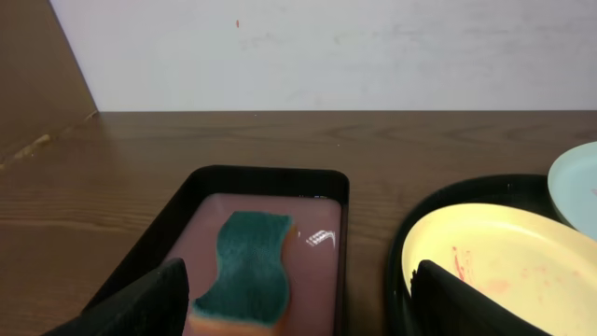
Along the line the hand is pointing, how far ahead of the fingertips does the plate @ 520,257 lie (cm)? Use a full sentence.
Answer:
Along the tool axis, the plate @ 520,257 sits beyond the tool tip by 14.2 cm.
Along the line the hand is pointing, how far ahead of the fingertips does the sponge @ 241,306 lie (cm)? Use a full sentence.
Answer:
Along the tool axis, the sponge @ 241,306 sits beyond the tool tip by 8.6 cm.
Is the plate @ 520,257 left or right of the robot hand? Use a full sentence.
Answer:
Aligning the TCP with the plate @ 520,257 requires a shift to the right.
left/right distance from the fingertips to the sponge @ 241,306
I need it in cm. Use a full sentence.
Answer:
Relative to the jaws, the side-to-side position of the sponge @ 241,306 is 4.4 cm to the left.
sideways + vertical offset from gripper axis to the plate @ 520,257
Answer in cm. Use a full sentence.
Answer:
Move the gripper 20.4 cm to the right and 12.3 cm down.
